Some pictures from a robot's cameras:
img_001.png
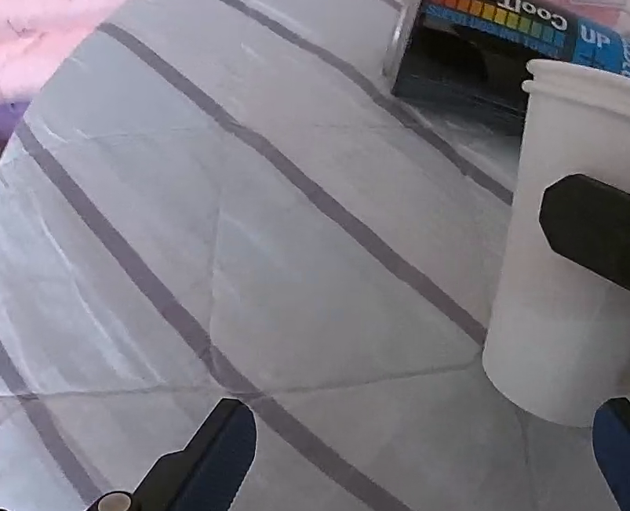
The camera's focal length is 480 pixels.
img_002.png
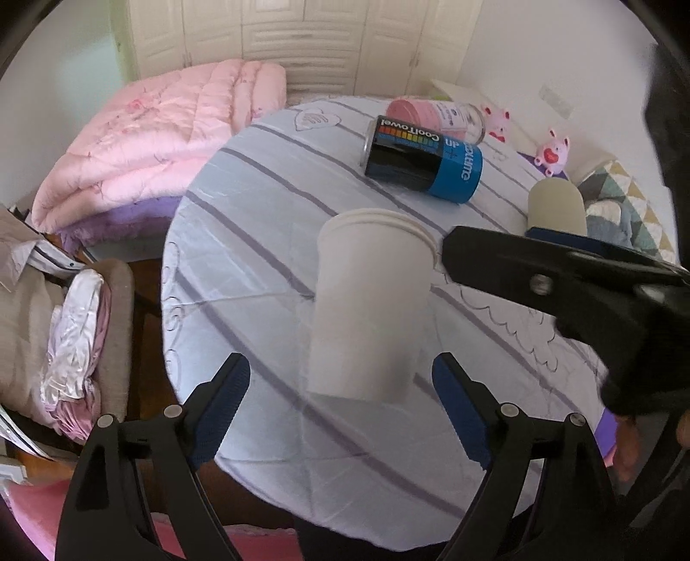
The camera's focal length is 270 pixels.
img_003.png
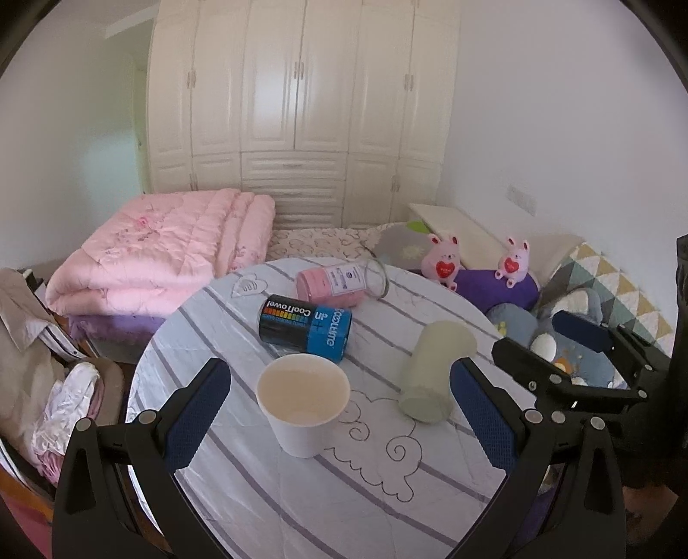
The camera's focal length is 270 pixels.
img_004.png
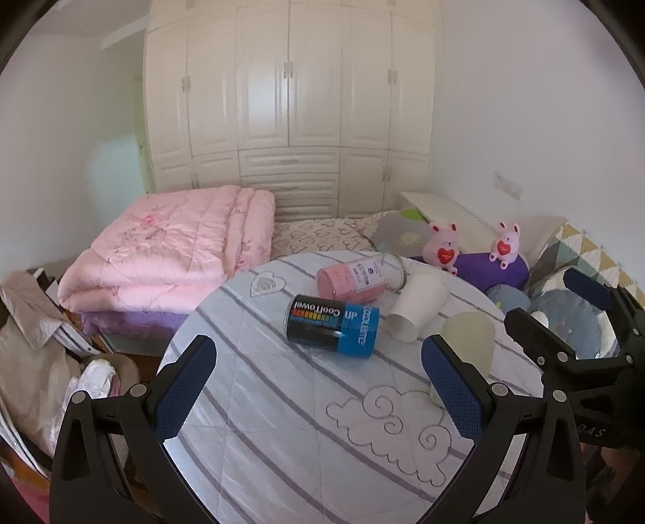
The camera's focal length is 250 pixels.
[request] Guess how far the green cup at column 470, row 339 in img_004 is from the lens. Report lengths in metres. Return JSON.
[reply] {"answer_m": 0.236}
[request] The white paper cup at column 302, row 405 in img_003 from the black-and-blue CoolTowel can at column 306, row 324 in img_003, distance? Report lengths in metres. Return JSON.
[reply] {"answer_m": 0.129}
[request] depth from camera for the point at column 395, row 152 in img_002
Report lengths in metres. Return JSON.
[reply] {"answer_m": 0.209}
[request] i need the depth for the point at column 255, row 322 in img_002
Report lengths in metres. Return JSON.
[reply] {"answer_m": 0.167}
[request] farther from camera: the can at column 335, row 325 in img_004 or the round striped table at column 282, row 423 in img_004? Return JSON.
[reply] {"answer": "can"}
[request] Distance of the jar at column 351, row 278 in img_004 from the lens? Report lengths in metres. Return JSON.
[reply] {"answer_m": 0.343}
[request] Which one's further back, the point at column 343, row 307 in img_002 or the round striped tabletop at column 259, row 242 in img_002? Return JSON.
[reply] {"answer": "round striped tabletop at column 259, row 242 in img_002"}
